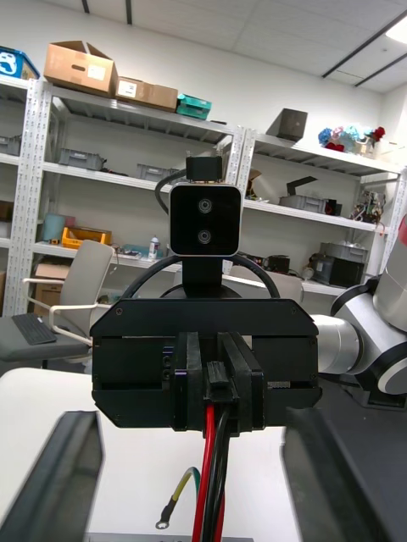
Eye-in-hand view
Question: I need to know if the surface at [37, 260] is closer than 5 m to the camera. Yes or no?
Answer: Yes

Question: the camera and the surface at [201, 18] less than 1.7 m apart? Yes or no?
Answer: No

Question: Please compute the straight-line distance between the surface at [123, 87] and the surface at [33, 201].
Answer: About 0.97 m

Question: For this image, determine the depth of the surface at [314, 340].
Answer: About 0.18 m

